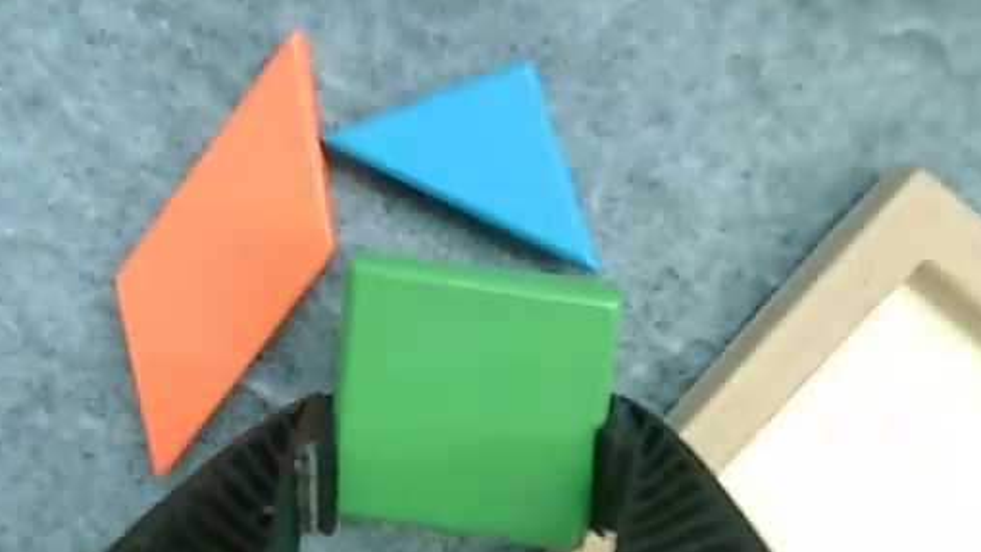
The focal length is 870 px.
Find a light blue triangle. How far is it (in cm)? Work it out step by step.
Location: (476, 145)
Edges: (459, 208), (528, 64)
Apparent size = sqrt((528 - 459)^2 + (208 - 64)^2) = 160 px
Physical size: about 2.4 cm
Distance from the camera = focal length * physical size / apparent size = 870 * 2.4 / 160 = 13.1 cm
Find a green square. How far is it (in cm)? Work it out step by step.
Location: (476, 383)
Edges: (338, 388), (604, 416)
Apparent size = sqrt((604 - 338)^2 + (416 - 388)^2) = 267 px
Physical size: about 3.6 cm
Distance from the camera = focal length * physical size / apparent size = 870 * 3.6 / 267 = 11.7 cm
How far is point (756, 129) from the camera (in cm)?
13.7
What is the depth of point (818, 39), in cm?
13.4
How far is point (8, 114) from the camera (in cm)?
14.3
